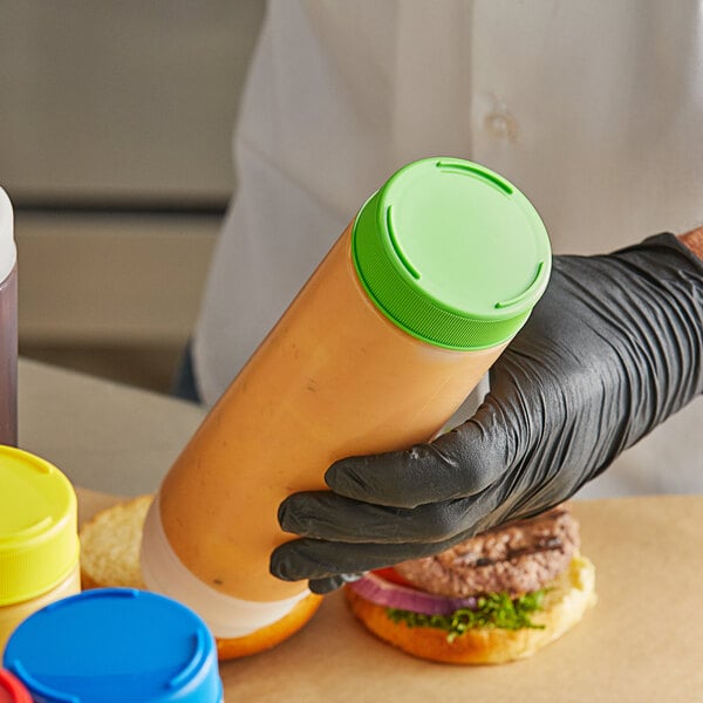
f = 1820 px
Query: Could you tell me the width of the green squeeze bottle cap at (452, 253)? [mm]
Result: About 69 mm
Query: What would the bottom bun at (490, 639) measure tip to tip? [mm]
Result: About 99 mm
Query: Estimate the distance between the camera and the clear plastic bottle at (346, 376). [mm]
Result: About 666 mm
Query: Okay, and how long is the hamburger bun at (473, 577)? [mm]
Result: About 109 mm
